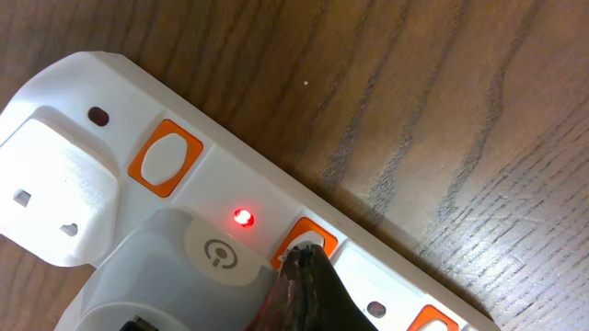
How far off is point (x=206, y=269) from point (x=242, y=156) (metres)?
0.04
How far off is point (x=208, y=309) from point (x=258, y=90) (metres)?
0.07
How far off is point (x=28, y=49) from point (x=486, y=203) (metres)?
0.18
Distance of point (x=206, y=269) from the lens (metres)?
0.07
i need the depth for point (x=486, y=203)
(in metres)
0.11
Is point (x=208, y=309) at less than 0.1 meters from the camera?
yes
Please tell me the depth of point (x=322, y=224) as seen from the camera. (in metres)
0.10
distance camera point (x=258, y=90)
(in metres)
0.11
